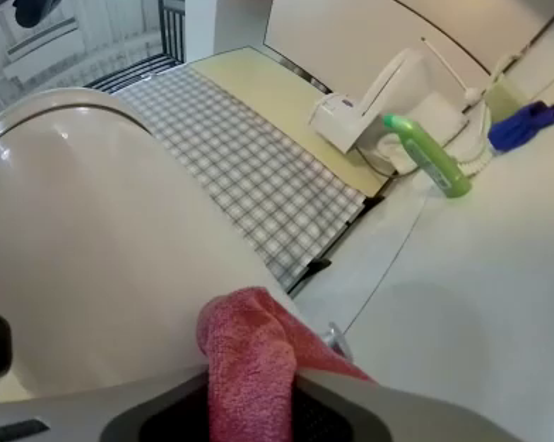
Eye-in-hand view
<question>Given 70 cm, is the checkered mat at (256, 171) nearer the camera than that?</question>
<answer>nope</answer>
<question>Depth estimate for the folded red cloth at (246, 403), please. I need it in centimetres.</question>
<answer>7 cm</answer>
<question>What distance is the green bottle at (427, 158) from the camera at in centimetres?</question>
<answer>39 cm</answer>
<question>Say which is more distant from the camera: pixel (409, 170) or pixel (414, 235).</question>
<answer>pixel (409, 170)</answer>
